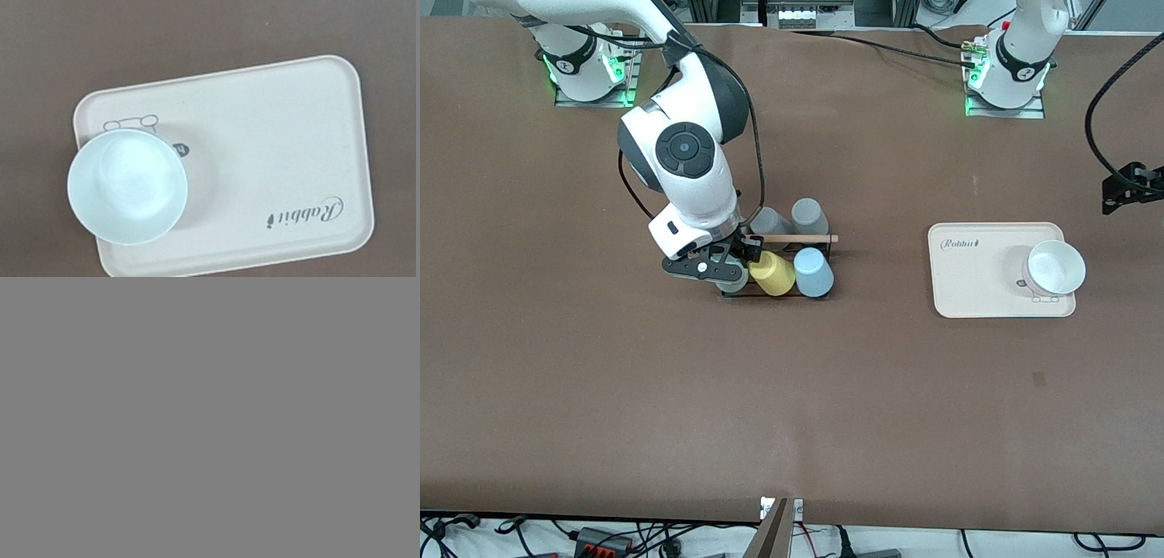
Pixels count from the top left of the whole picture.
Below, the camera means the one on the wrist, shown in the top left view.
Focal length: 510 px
Tell me how wide the white bowl at pixel <128, 186> is. Use cm. Leave out the unit. 11.8
How far does the camera sit from the beige tray at pixel <287, 145>? Use cm. Leave out the unit. 55.2
